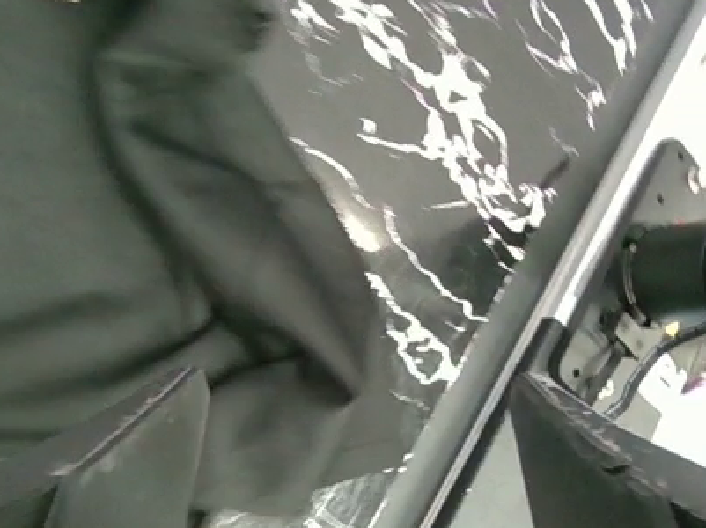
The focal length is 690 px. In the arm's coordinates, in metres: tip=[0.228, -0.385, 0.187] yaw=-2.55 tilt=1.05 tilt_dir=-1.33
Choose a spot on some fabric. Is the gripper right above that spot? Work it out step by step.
Fabric: at (60, 208)
Where the gripper would land: (154, 377)
Error right in the image ≈ -0.041 m
Error up in the image ≈ 0.068 m
Image right, in the arm's axes = (cos(yaw), sin(yaw)) = (cos(-2.55), sin(-2.55)) = (-0.830, -0.558)
Image up, in the arm's axes = (-sin(yaw), cos(yaw)) = (0.558, -0.830)
Move = error right · image right + error up · image up = -0.041 · (-0.830, -0.558) + 0.068 · (0.558, -0.830) = (0.072, -0.034) m
Goal = tip + move = (0.228, -0.385) + (0.072, -0.034) = (0.300, -0.419) m
Length of the move = √(0.072² + (-0.034)²) = 0.080 m
Lined up (within 0.02 m)? 0.080 ≥ 0.02, so no
